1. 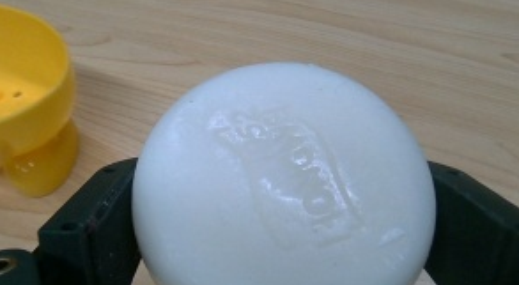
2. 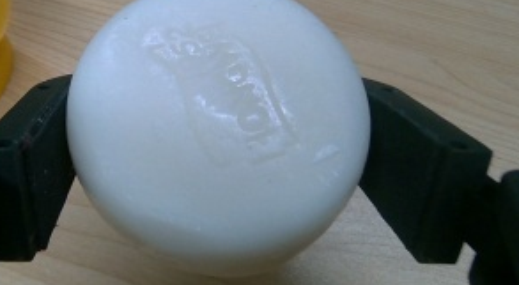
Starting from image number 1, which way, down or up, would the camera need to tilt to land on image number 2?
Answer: down
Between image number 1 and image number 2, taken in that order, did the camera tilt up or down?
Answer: down
